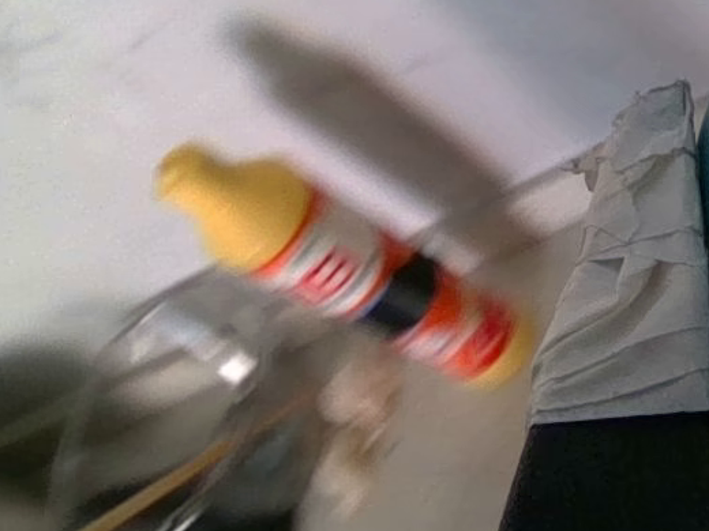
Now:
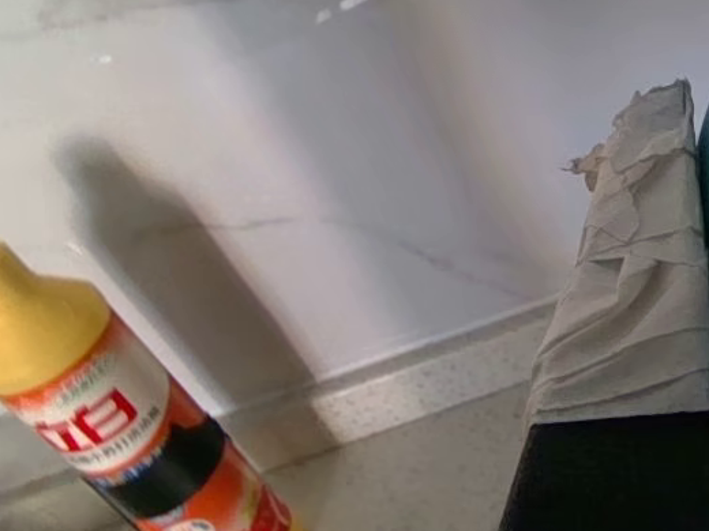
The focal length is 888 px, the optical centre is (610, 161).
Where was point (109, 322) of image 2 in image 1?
[308, 194]
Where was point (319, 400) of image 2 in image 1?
[512, 207]
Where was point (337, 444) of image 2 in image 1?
[538, 239]
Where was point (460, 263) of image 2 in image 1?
[620, 65]
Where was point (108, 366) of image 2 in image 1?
[320, 233]
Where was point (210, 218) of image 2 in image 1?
[373, 67]
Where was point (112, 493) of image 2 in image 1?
[354, 326]
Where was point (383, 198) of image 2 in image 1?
[531, 19]
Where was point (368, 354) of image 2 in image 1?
[550, 157]
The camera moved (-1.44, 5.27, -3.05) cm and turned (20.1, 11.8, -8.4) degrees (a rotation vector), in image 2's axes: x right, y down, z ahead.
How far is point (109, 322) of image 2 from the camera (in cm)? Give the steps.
In image 1: (308, 194)
Lens distortion: small
Corrected for the turn = (308, 194) rotated by (-20.1, -11.8, 8.4) degrees = (24, 475)
Parallax in y = 475 − 322 = 153 px
Pixels from centre = 475 − 161 = 314 px
Depth = (focal length × move down − pixels from centre × move ahead) ÷ parallax = (888 × 5.27 − 314 × (-3.05)) ÷ 153 = (4679.76 − (-957.7)) ÷ 153 = 5637.46 ÷ 153 = 36.8 cm
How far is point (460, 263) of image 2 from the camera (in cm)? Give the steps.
In image 1: (620, 65)
Lens distortion: small
Corrected for the turn = (620, 65) rotated by (-20.1, -11.8, 8.4) degrees = (422, 371)
Parallax in y = 371 − 263 = 108 px
Pixels from centre = 371 − 161 = 210 px
Depth = (focal length × move down − pixels from centre × move ahead) ÷ parallax = (888 × 5.27 − 210 × (-3.05)) ÷ 108 = (4679.76 − (-640.5)) ÷ 108 = 5320.26 ÷ 108 = 49.3 cm
